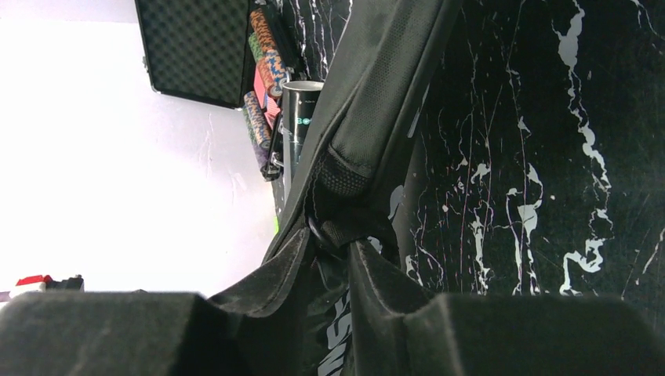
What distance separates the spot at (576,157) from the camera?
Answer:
197 millimeters
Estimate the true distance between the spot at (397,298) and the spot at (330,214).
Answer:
82 millimeters
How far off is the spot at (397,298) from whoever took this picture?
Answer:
75 millimeters
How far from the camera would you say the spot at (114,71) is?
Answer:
746 millimeters
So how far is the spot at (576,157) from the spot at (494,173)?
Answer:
59 millimeters
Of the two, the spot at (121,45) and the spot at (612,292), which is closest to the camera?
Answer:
the spot at (612,292)
